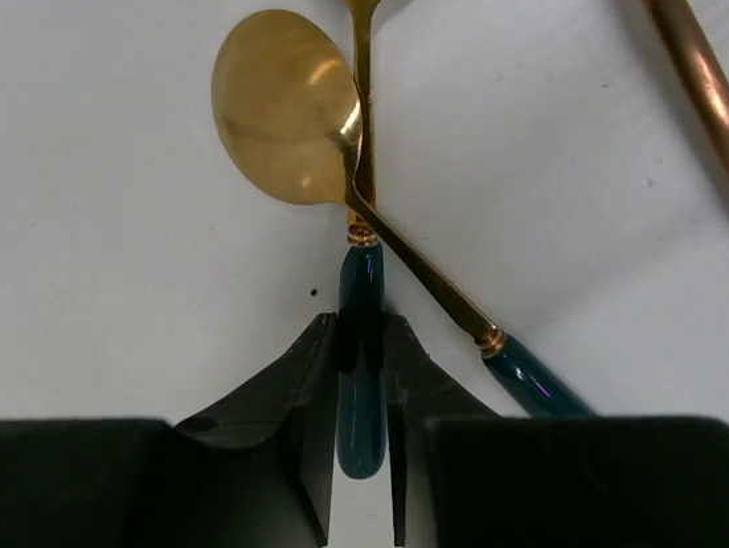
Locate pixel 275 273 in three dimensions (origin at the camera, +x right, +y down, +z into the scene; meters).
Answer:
(-0.026, 0.000, 0.154)

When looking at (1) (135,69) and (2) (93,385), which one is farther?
(2) (93,385)

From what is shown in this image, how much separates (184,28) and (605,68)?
0.101 m

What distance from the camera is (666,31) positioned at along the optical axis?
0.332 ft

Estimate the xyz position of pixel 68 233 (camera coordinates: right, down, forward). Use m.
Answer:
(-0.094, -0.013, 0.166)

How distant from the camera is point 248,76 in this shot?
12.8 centimetres

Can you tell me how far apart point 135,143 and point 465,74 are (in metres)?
0.093

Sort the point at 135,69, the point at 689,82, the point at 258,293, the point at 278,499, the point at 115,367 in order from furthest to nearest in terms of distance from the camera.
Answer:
the point at 115,367 → the point at 258,293 → the point at 135,69 → the point at 689,82 → the point at 278,499

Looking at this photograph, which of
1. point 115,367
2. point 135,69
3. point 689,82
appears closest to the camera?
point 689,82

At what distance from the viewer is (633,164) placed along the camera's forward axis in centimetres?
11.8

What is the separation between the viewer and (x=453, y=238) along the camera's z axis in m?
0.136

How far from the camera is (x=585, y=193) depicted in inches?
4.84

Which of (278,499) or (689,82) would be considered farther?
(689,82)

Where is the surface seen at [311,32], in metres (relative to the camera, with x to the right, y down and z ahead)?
(-0.012, -0.056, 0.121)

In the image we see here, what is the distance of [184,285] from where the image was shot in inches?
6.44

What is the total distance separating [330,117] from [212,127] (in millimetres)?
35

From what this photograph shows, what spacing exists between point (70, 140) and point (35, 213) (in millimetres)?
31

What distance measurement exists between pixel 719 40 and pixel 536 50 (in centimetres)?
3.7

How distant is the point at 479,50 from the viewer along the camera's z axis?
0.115 meters

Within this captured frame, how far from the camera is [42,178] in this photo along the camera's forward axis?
15.9cm

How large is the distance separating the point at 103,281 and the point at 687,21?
0.570ft

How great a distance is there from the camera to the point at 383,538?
19.1 centimetres

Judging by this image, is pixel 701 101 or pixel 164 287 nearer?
pixel 701 101
